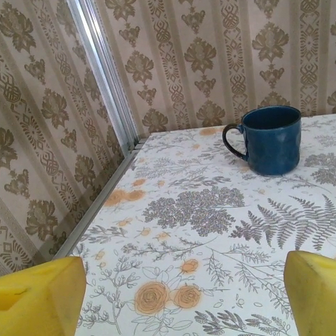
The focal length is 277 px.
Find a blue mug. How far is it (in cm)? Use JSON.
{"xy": [269, 137], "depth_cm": 39.5}
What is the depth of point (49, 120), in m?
0.48
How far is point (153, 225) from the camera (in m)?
0.41
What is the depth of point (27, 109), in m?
0.44
